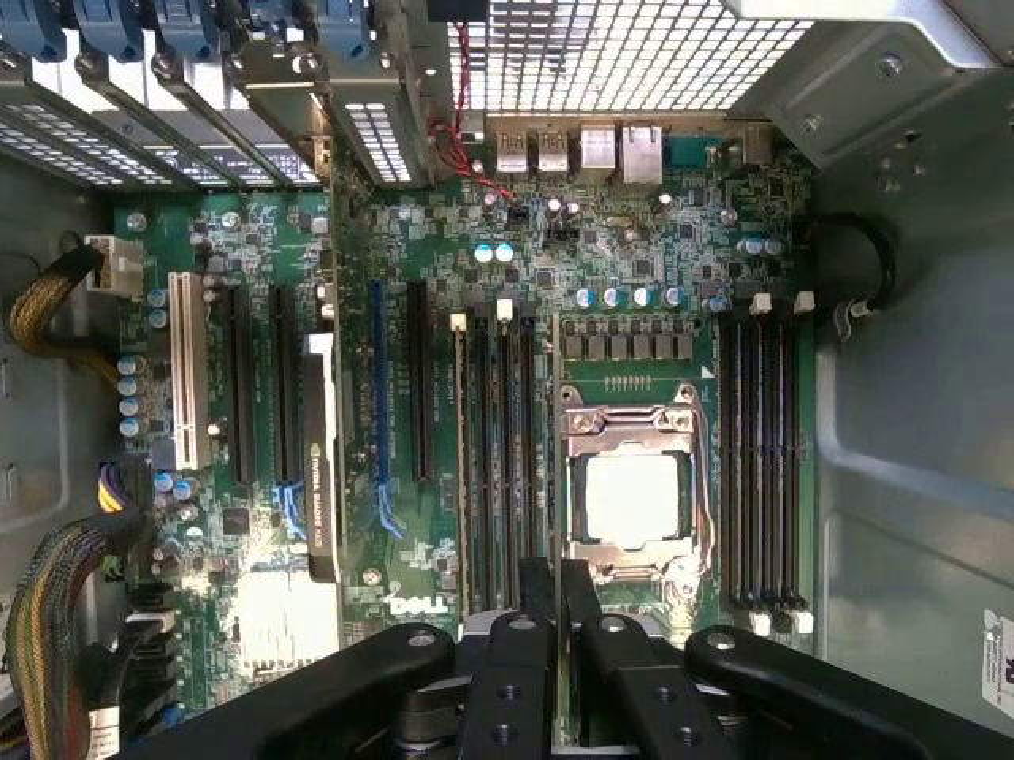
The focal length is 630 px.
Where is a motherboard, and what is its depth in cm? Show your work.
Pixel: (396, 395)
Endpoints: (145, 455), (812, 389)
Span in pixels = sqrt((812 - 145)^2 + (455 - 389)^2) = 670 px
True span: about 31.0 cm
Depth = focal length * true span / span in pixels = 630 * 31.0 / 670 = 29.1 cm
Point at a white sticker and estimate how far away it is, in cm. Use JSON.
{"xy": [103, 719], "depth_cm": 23.7}
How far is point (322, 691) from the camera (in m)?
0.085
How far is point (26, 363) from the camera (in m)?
0.233
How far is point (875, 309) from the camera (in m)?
0.256
